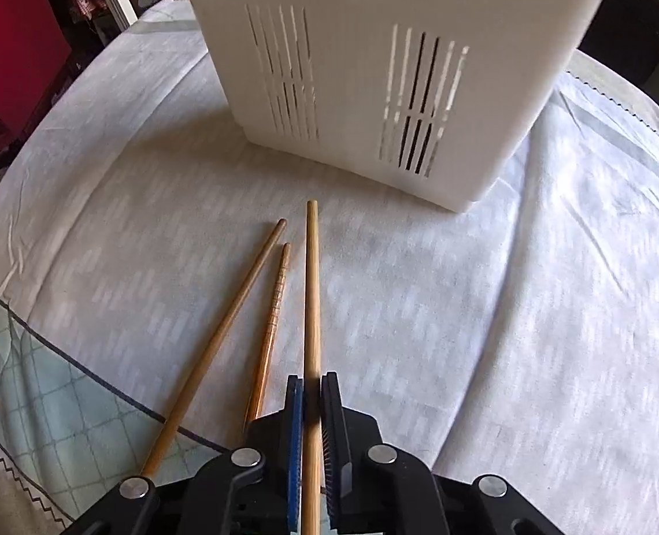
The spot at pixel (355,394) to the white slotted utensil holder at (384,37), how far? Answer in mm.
137

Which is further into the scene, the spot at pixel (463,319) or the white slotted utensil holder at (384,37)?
spot at pixel (463,319)

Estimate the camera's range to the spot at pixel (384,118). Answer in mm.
134

